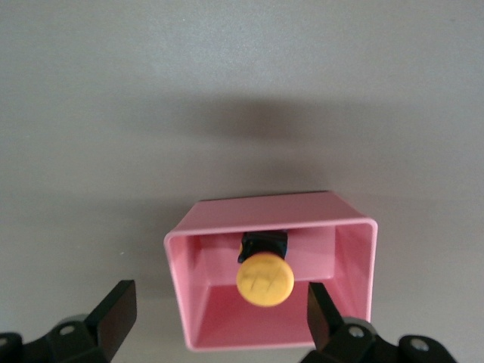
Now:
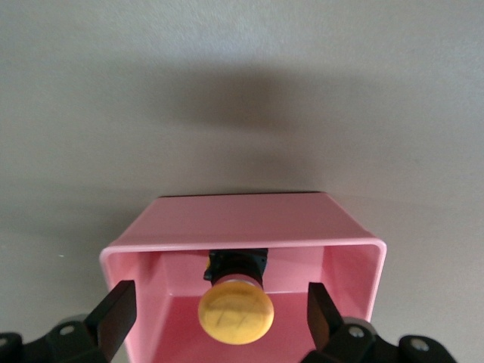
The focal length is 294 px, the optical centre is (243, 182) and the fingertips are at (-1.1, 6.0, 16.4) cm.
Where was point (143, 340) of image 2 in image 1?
[190, 319]
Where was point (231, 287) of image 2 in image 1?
[261, 258]
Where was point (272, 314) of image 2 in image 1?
[293, 280]
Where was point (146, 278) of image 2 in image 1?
[192, 264]
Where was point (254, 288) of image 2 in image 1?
[278, 259]
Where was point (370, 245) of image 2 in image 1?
[363, 224]
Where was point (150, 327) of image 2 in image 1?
[194, 308]
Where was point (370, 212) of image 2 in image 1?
[372, 205]
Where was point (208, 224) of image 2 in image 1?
[240, 216]
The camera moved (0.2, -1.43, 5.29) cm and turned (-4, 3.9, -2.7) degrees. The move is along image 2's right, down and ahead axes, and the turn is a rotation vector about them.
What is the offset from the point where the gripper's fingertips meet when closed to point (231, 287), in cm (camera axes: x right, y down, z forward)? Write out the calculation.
Match in image 1: (261, 258)
Lens distortion: small
With the camera's turn undone = (261, 258) rotated by (4, -3.9, 2.7) degrees = (238, 237)
Disparity in y = 237 - 287 = -50 px
Pixels from centre = 237 - 182 = 55 px
Depth = (focal length * move down - pixels from centre * move ahead) / disparity = (294 * (-1.43) - 55 * 5.29) / (-50) = (-420.42 - 290.95) / (-50) = -711.37 / (-50) = 14.2 cm
Right of the camera = (x - centre x) * depth / focal length = (231 - 243) * 14.2 / 294 = -0.6 cm
Down from the camera = (y - centre y) * depth / focal length = (287 - 182) * 14.2 / 294 = 5.1 cm
From the fingertips = (right, down, depth) - fingertips = (-0.6, 5.1, 14.2) - (-1.1, 6.0, 16.4) = (0.5, -0.9, -2.2) cm
Between the fingers? maybe
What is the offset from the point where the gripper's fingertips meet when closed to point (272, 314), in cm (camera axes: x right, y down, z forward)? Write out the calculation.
Match in image 1: (293, 280)
Lens distortion: small
With the camera's turn undone = (293, 280) rotated by (4, -3.9, 2.7) degrees = (268, 259)
Disparity in y = 259 - 314 = -55 px
Pixels from centre = 259 - 182 = 77 px
Depth = (focal length * move down - pixels from centre * move ahead) / disparity = (294 * (-1.43) - 77 * 5.29) / (-55) = (-420.42 - 407.33) / (-55) = -827.75 / (-55) = 15.1 cm
Right of the camera = (x - centre x) * depth / focal length = (272 - 243) * 15.1 / 294 = 1.5 cm
Down from the camera = (y - centre y) * depth / focal length = (314 - 182) * 15.1 / 294 = 6.8 cm
From the fingertips = (right, down, depth) - fingertips = (1.5, 6.8, 15.1) - (-1.1, 6.0, 16.4) = (2.6, 0.8, -1.3) cm
Between the fingers? maybe
